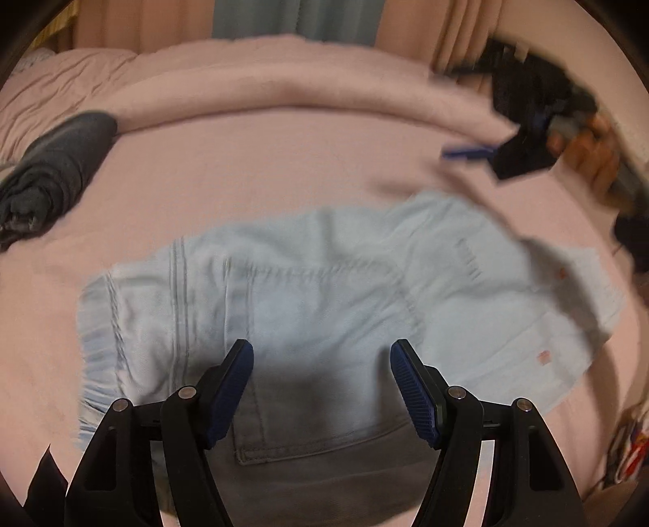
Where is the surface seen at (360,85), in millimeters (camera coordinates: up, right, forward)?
(327, 59, 340)

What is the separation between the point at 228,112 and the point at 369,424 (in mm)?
440

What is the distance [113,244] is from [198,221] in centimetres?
9.4

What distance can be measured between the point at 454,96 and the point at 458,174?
0.270 m

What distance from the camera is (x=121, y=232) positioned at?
177 mm

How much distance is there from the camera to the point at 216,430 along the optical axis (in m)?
0.065

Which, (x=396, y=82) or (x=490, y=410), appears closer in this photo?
(x=490, y=410)

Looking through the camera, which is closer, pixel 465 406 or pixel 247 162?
pixel 465 406

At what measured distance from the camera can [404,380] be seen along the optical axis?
0.097m

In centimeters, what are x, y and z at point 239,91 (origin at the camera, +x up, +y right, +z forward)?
(28.8, -13.6, 30.0)

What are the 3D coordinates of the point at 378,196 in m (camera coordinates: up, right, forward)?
(0.080, 0.053, 0.240)

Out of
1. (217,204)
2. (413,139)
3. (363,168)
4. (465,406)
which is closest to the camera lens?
(465,406)

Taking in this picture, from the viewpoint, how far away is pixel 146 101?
0.834 feet

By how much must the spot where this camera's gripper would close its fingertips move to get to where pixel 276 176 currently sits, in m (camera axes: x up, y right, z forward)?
(0.134, -0.050, 0.105)

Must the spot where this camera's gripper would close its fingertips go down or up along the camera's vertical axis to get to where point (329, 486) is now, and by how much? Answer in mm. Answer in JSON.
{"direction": "down", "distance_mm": 67}

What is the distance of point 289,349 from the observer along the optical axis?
0.402ft

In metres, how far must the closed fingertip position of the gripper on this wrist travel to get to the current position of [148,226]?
0.187

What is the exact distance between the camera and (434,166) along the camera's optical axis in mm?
311

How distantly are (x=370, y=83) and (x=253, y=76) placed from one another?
20.1cm

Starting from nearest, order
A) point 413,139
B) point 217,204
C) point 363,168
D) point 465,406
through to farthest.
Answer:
point 465,406, point 217,204, point 363,168, point 413,139

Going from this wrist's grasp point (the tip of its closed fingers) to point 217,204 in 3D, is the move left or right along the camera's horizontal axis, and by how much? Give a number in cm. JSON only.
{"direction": "left", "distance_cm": 9.5}

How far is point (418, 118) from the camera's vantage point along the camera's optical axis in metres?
0.395

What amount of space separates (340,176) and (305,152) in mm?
62

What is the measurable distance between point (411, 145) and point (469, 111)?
0.791ft

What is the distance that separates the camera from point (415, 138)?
14.11 inches

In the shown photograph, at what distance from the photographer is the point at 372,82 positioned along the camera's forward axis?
1.132ft

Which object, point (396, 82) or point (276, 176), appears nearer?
point (276, 176)
